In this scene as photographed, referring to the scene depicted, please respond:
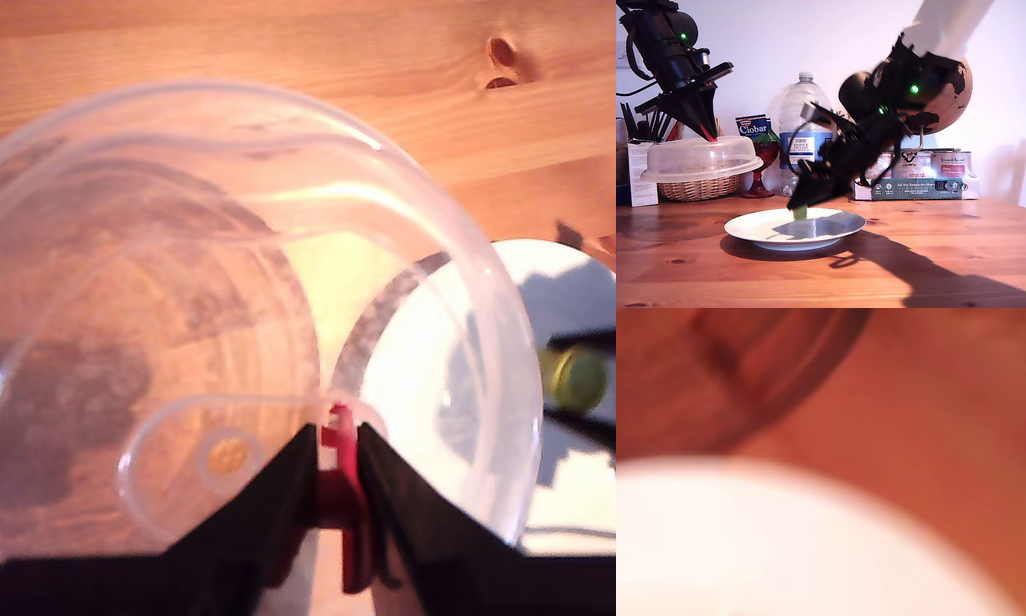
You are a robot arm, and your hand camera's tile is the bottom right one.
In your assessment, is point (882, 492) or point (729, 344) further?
point (729, 344)

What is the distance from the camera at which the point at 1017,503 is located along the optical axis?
0.214 meters

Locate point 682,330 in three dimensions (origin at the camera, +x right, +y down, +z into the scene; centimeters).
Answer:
(-5.0, -4.7, 25.4)

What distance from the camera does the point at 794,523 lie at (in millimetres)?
190

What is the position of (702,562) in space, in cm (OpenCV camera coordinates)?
(-3.2, 2.7, 18.9)

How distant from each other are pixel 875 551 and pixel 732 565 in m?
0.038

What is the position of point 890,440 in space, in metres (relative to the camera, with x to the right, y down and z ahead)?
(0.021, -0.007, 0.226)

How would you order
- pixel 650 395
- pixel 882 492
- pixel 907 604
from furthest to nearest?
1. pixel 650 395
2. pixel 882 492
3. pixel 907 604

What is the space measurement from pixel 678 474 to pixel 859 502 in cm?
5.5

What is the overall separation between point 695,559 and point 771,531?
22mm

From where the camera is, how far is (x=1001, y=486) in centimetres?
21.7

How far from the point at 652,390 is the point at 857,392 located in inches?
2.73

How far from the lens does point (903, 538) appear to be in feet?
0.609

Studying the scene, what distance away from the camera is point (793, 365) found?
244 millimetres

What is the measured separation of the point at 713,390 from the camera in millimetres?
238

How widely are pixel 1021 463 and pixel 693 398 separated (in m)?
0.105

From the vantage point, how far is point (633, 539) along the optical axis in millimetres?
190

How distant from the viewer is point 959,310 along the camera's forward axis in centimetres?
25.6

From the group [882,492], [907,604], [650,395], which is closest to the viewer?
[907,604]

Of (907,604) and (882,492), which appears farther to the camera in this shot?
(882,492)

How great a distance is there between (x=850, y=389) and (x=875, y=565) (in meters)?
0.074

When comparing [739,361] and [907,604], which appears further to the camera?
[739,361]

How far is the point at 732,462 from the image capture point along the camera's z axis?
222 millimetres
